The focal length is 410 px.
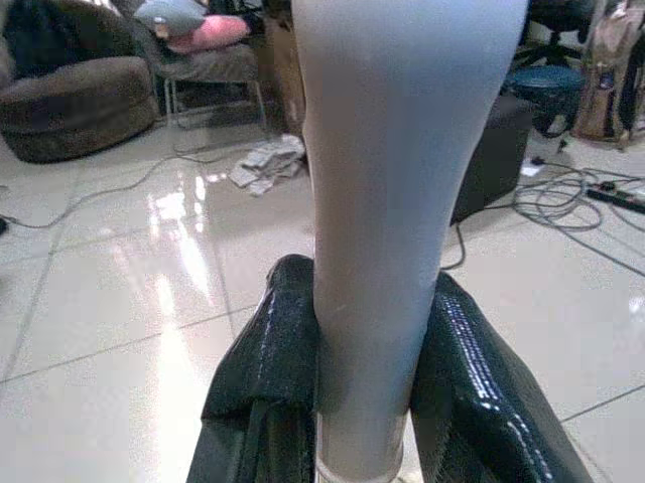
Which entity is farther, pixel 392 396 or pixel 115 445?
pixel 115 445

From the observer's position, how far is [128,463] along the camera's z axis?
76.0 cm

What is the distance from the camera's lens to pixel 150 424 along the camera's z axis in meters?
0.814

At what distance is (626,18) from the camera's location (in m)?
1.325

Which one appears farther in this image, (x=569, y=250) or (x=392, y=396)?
(x=569, y=250)

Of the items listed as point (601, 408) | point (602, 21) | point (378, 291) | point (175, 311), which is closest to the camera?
point (378, 291)

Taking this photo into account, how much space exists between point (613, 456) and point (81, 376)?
3.462ft

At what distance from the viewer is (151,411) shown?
835mm

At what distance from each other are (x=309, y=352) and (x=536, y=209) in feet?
4.375

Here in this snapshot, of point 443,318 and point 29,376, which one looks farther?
point 29,376

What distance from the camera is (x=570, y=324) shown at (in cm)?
90.1

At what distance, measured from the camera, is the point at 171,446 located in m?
0.777

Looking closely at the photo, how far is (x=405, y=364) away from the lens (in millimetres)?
73

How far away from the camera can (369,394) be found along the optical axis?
0.076 m

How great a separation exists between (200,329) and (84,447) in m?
0.315

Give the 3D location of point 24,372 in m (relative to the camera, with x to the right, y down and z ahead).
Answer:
(-0.686, 0.293, 0.938)

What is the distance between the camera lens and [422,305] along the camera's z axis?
6.6 cm

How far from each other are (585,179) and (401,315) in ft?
4.980

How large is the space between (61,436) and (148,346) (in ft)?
0.756

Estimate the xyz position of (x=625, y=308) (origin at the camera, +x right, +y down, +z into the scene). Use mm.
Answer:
(671, 144, 920)

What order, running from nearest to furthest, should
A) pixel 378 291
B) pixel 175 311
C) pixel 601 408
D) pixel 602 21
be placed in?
pixel 378 291 → pixel 601 408 → pixel 175 311 → pixel 602 21

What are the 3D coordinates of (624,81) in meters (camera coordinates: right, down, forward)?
(1.003, -0.550, 1.379)
